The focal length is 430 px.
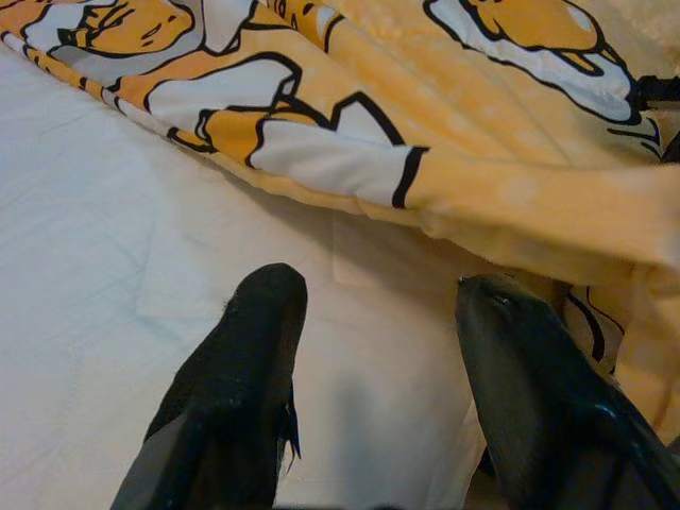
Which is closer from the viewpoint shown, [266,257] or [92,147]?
[266,257]

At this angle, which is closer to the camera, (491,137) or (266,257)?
(491,137)

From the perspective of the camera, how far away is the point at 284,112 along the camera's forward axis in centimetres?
26.2

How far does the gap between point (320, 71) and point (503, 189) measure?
0.531ft

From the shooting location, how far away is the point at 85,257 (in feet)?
0.97

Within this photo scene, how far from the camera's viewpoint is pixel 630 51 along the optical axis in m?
0.36

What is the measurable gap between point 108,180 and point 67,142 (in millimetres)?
68

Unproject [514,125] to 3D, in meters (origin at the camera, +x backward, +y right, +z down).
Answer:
(-0.231, 0.091, -0.071)

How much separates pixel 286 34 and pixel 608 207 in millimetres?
250

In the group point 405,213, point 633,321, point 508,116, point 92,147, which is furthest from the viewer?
point 92,147

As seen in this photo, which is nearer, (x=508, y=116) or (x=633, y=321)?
(x=633, y=321)

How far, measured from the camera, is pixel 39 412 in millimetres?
239

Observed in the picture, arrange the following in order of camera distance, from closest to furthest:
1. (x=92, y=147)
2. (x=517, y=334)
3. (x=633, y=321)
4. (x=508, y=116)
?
(x=517, y=334)
(x=633, y=321)
(x=508, y=116)
(x=92, y=147)

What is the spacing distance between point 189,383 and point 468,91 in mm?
242

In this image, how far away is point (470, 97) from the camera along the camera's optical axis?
0.823ft

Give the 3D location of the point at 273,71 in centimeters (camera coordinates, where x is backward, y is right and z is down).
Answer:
(-28.8, -4.8, -12.5)

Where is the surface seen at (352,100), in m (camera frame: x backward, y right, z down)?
(-0.250, 0.004, -0.091)

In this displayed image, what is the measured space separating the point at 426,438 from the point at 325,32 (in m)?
0.27

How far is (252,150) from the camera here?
274 mm

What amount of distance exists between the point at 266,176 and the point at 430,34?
0.516 feet

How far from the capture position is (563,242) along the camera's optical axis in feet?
0.46

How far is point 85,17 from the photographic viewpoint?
44.8 centimetres

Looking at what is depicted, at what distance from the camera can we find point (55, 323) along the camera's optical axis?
269 mm
